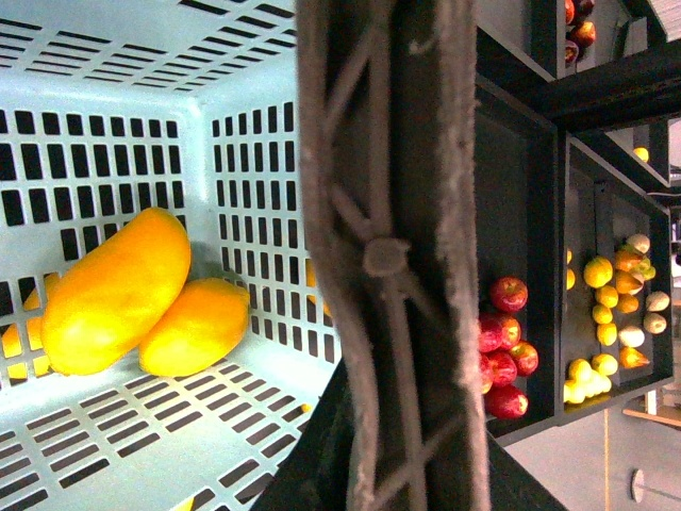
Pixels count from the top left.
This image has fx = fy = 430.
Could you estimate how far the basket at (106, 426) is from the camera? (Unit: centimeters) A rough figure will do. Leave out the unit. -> 25
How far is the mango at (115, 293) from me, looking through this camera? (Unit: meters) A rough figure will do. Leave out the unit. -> 0.24
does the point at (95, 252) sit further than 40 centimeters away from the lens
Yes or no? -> no
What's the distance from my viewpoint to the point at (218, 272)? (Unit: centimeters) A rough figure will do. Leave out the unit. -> 34
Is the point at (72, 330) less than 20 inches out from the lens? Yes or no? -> yes
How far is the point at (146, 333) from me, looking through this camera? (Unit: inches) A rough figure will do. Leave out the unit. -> 11
